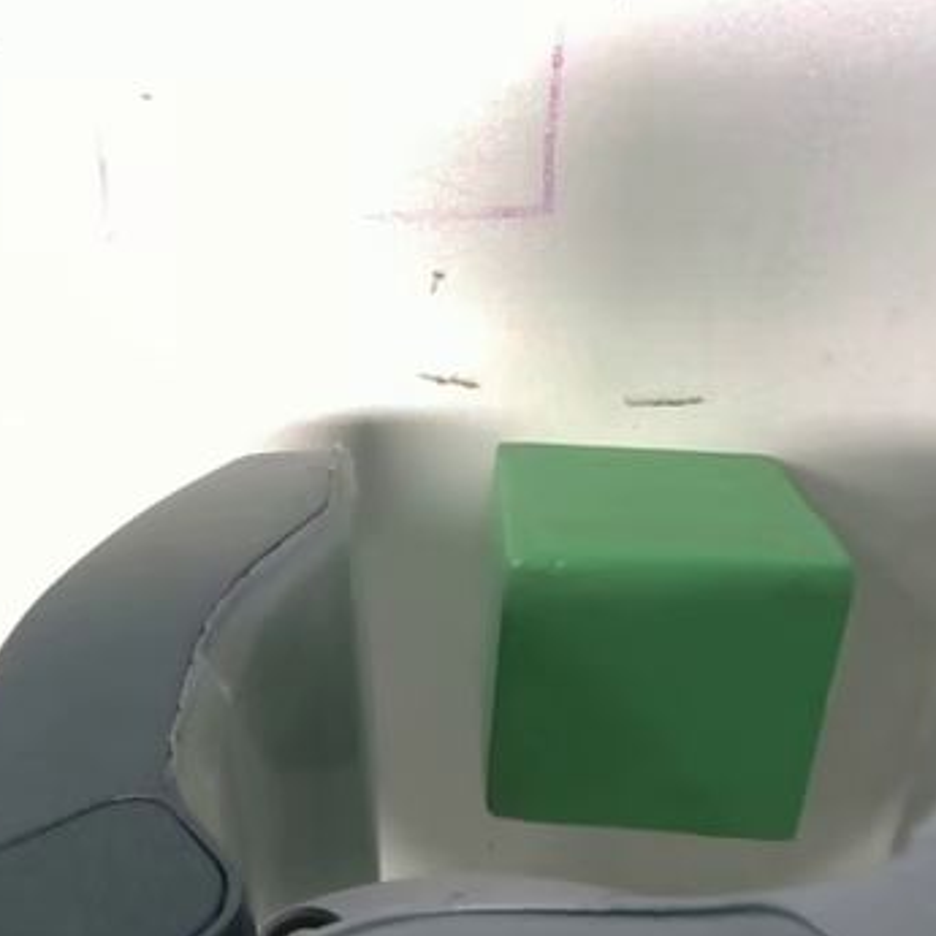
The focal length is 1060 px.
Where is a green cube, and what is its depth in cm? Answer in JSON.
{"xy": [671, 581], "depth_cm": 11.5}
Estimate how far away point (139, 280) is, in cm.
14.7
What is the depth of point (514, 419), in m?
0.149
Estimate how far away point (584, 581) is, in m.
0.116
